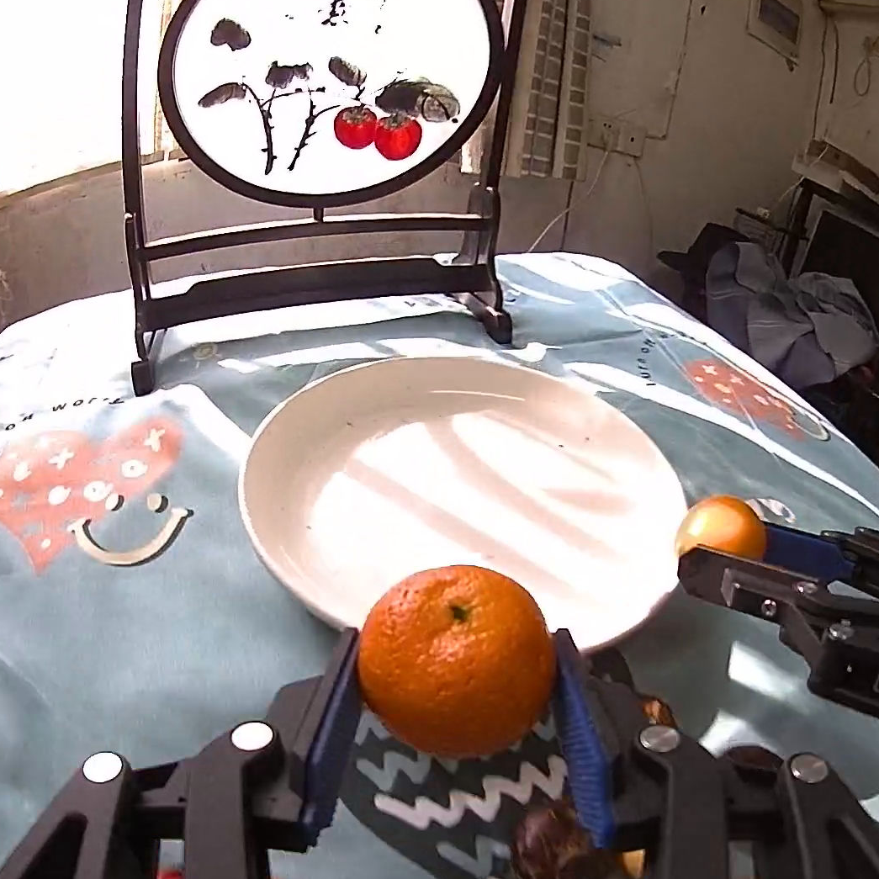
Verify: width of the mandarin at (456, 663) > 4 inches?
Nope.
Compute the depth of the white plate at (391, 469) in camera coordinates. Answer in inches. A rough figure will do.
13 inches.
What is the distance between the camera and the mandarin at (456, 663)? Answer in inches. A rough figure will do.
4 inches.
